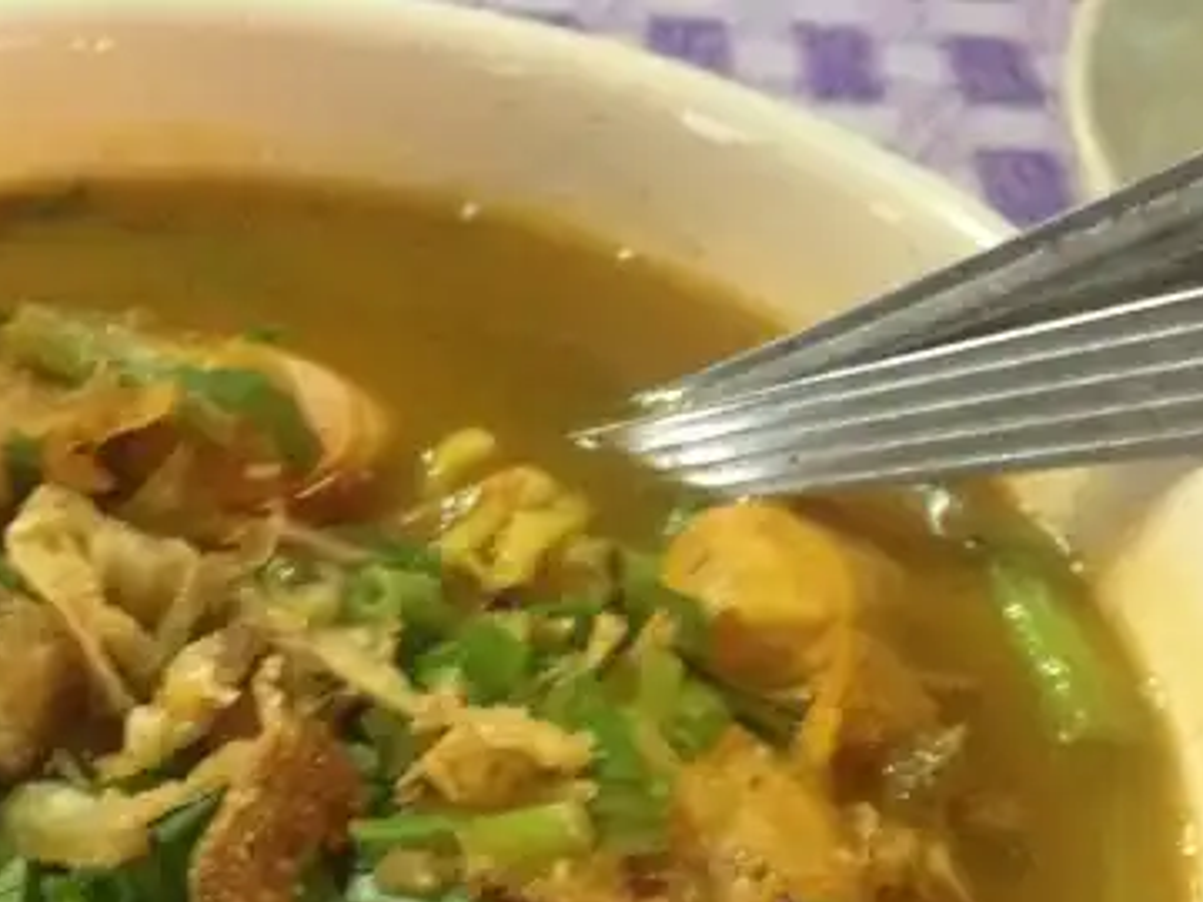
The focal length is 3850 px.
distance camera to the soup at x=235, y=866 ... 32 cm
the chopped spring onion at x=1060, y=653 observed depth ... 37 cm
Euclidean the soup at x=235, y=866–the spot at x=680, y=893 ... 4 cm
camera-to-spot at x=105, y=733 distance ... 34 cm
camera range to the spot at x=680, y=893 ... 33 cm
